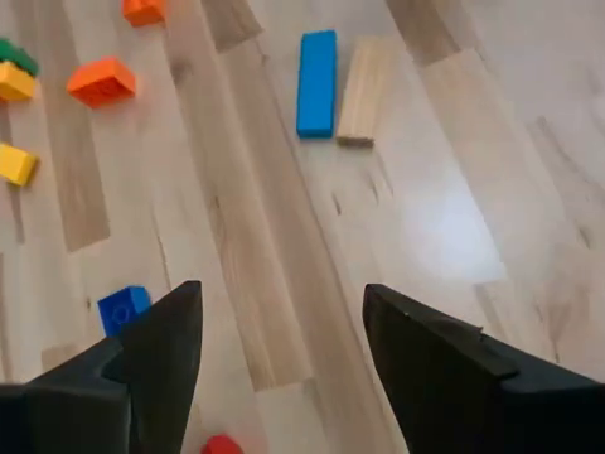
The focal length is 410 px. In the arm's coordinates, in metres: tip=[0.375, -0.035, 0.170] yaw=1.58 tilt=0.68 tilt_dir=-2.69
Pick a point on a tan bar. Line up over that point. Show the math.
Tan bar: pixel (362, 88)
Going straight down, the gripper lands at: (351, 319)
Error right in the image ~ 0.018 m
Error up in the image ~ 0.159 m
Image right, in the arm's axes = (cos(yaw), sin(yaw)) = (cos(1.58), sin(1.58)) = (-0.009, 1.000)
Image up, in the arm's axes = (-sin(yaw), cos(yaw)) = (-1.000, -0.009)
Move = error right * image right + error up * image up = 0.018 * (-0.009, 1.000) + 0.159 * (-1.000, -0.009) = (-0.159, 0.017) m
Target = tip + move = (0.375, -0.035) + (-0.159, 0.017) = (0.216, -0.018) m
Length of the move = sqrt((-0.159)**2 + 0.017**2) = 0.160 m
Already lined up (within 0.02 m)? 0.160 >= 0.02, so no
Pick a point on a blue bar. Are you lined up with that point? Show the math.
Blue bar: pixel (316, 81)
Going straight down, the gripper lands at: (351, 319)
Error right in the image ~ -0.012 m
Error up in the image ~ 0.166 m
Image right, in the arm's axes = (cos(yaw), sin(yaw)) = (cos(1.58), sin(1.58)) = (-0.009, 1.000)
Image up, in the arm's axes = (-sin(yaw), cos(yaw)) = (-1.000, -0.009)
Move = error right * image right + error up * image up = -0.012 * (-0.009, 1.000) + 0.166 * (-1.000, -0.009) = (-0.166, -0.013) m
Target = tip + move = (0.375, -0.035) + (-0.166, -0.013) = (0.209, -0.048) m
Length of the move = sqrt((-0.166)**2 + (-0.013)**2) = 0.167 m
Lined up (within 0.02 m)? 0.167 >= 0.02, so no
